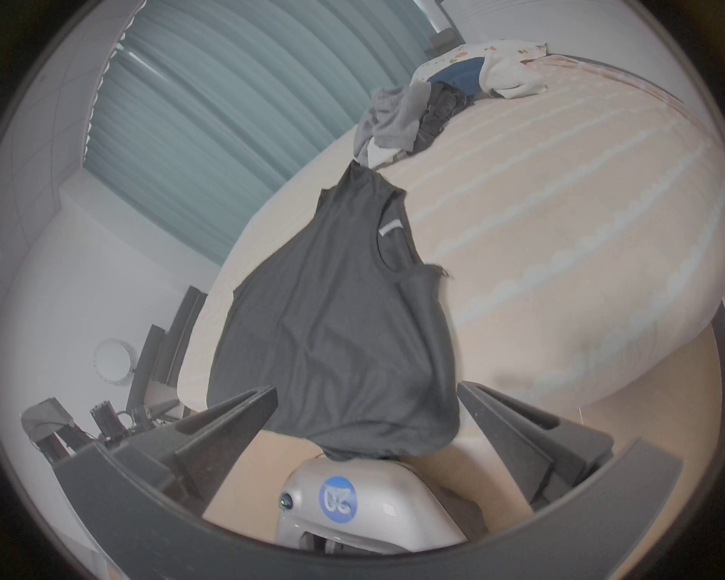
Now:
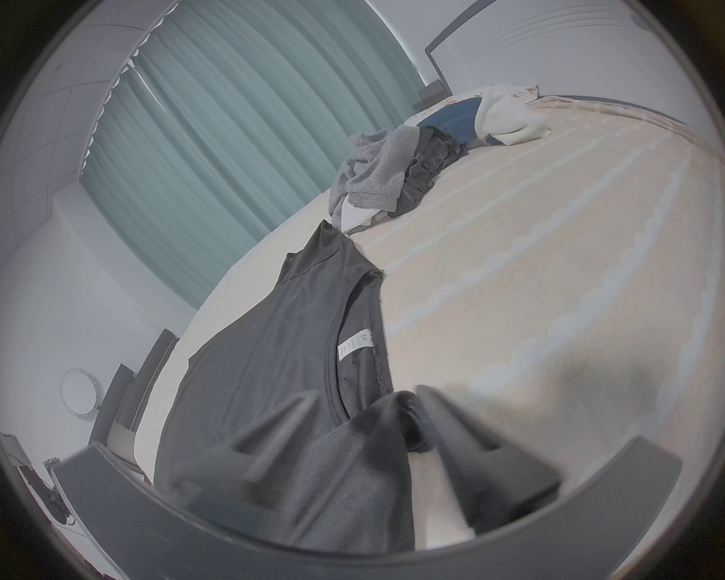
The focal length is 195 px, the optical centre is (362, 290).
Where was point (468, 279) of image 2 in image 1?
[461, 189]
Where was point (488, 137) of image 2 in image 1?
[491, 91]
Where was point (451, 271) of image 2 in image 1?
[451, 186]
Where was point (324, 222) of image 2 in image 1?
[353, 161]
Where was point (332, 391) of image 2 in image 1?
[378, 256]
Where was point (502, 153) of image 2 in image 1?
[501, 105]
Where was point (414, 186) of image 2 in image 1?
[427, 131]
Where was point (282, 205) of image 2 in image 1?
[296, 154]
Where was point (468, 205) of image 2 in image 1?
[467, 145]
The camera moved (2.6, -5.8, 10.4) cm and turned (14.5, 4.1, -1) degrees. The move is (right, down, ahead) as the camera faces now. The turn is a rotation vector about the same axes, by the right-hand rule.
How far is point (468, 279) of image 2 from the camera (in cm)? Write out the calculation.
Same point in image 1: (461, 189)
Lens distortion: too large to triangulate
Depth by eye ≈ 14.9 cm
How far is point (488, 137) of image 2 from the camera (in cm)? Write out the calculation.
Same point in image 1: (491, 91)
Lens distortion: too large to triangulate
Depth by eye ≈ 28.7 cm
